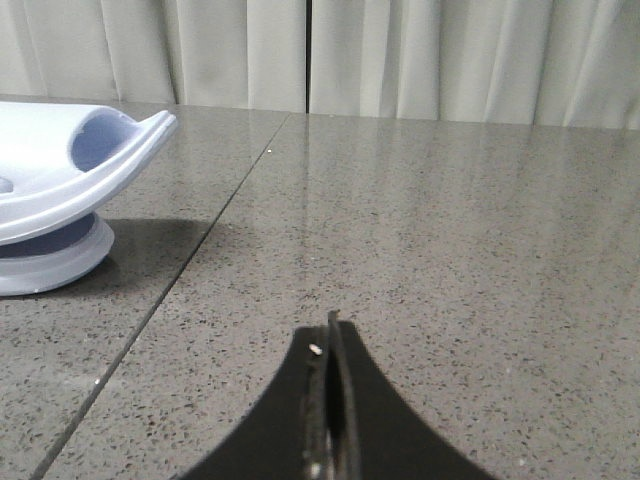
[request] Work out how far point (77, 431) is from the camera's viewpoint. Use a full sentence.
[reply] From where the picture was taken, point (77, 431) is about 199 mm away.
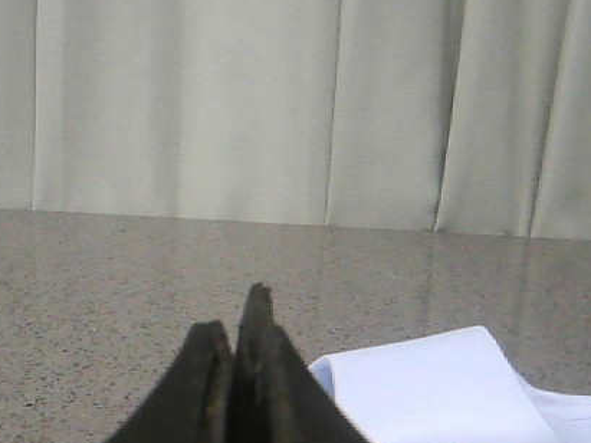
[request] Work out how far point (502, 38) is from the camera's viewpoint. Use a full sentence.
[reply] From where the picture was taken, point (502, 38) is about 722 mm away.
